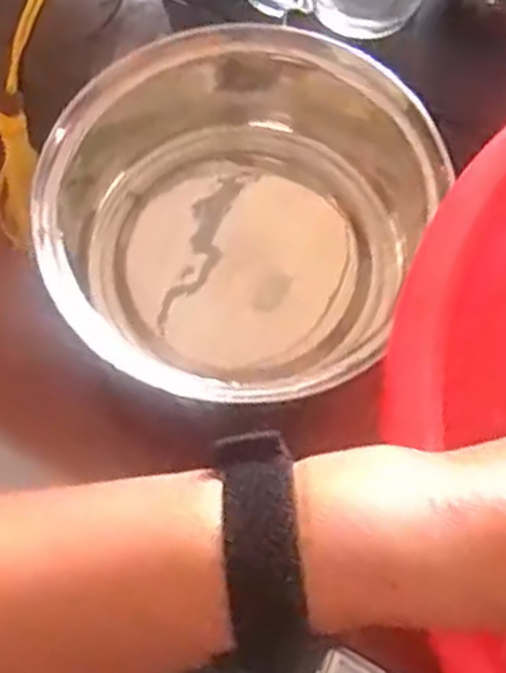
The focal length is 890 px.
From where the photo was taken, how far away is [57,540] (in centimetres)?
24.8

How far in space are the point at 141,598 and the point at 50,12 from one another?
10.49 inches

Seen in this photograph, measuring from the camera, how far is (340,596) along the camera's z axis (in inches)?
9.53

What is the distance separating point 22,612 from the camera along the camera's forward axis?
0.243 m

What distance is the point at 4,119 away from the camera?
0.401m

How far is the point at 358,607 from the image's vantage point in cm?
24.2

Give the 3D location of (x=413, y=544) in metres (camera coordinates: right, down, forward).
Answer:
(0.042, 0.054, 0.243)

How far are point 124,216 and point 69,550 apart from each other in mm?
208

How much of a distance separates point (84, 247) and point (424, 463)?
0.668ft

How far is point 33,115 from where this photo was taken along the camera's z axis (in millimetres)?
400

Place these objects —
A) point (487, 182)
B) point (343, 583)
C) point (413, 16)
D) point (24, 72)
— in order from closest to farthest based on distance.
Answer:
point (343, 583)
point (487, 182)
point (24, 72)
point (413, 16)

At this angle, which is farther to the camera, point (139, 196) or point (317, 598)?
point (139, 196)

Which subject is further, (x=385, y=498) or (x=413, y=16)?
(x=413, y=16)

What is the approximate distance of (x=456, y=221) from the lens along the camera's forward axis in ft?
1.083

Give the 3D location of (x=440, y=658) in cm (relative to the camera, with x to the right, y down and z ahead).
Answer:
(5.8, 10.0, 29.0)

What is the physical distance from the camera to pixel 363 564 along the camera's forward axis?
0.793 feet

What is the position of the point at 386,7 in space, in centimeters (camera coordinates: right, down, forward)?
(7.8, -19.3, 50.9)

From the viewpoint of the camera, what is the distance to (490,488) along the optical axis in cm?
25.5

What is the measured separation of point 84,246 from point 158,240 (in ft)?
0.332

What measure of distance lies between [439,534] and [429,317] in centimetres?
9.7

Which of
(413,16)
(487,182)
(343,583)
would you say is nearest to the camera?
(343,583)

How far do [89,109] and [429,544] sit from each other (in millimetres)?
226

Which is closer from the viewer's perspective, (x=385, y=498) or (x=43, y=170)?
(x=385, y=498)
